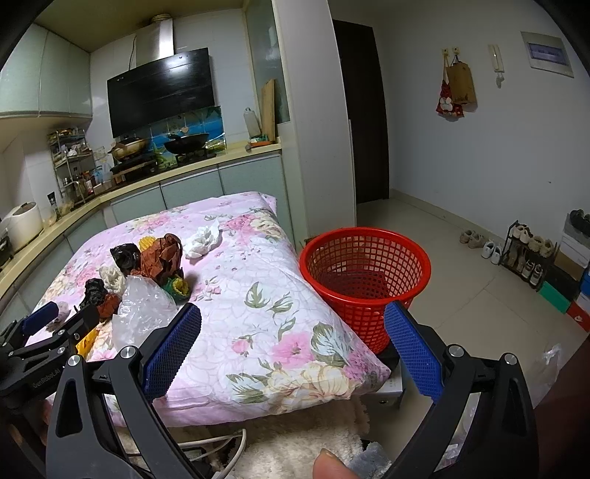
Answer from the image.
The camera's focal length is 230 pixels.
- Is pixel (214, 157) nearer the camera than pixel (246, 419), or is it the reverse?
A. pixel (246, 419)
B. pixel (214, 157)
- A
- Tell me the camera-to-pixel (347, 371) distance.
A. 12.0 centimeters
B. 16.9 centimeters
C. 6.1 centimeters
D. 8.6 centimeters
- B
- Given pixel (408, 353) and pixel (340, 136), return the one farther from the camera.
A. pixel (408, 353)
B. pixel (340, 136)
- B
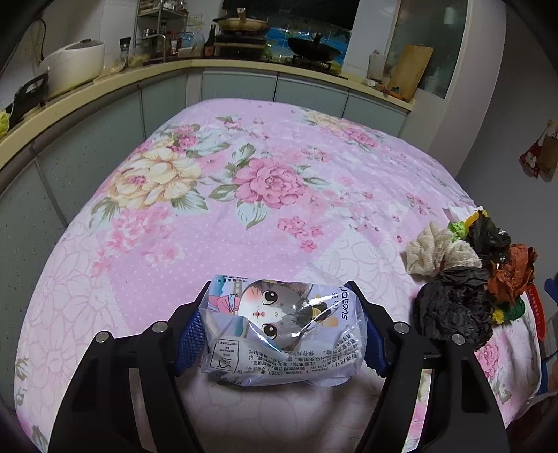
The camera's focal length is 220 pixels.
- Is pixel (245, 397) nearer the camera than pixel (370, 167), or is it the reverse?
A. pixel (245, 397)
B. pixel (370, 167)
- A
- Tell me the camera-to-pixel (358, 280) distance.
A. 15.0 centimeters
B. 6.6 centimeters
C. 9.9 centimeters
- A
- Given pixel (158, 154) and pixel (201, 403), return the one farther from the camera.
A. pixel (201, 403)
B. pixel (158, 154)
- B
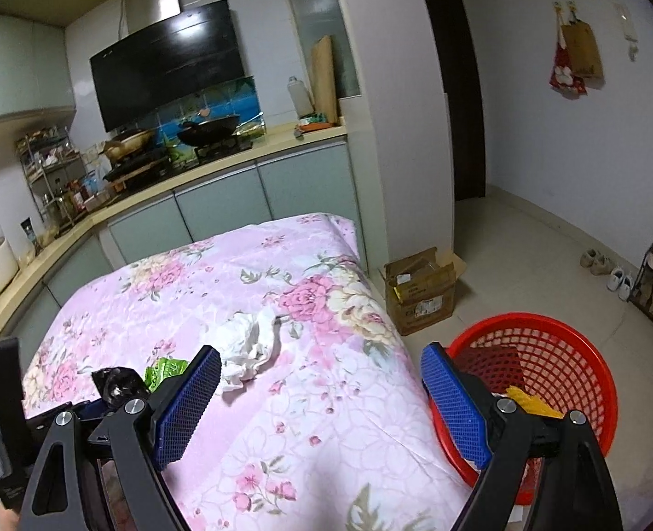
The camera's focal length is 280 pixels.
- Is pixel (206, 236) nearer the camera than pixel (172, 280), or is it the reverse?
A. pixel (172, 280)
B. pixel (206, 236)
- A
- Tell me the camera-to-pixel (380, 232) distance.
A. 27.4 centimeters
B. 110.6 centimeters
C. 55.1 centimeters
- B
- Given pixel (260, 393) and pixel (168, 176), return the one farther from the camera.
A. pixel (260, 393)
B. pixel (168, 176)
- B
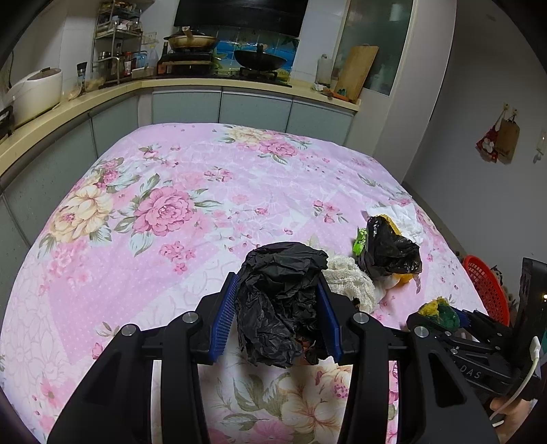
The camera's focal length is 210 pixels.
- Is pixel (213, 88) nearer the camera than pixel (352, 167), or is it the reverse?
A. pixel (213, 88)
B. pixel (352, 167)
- B
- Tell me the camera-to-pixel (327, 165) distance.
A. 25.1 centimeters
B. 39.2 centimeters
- B
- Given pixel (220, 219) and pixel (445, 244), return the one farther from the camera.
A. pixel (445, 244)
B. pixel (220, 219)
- A
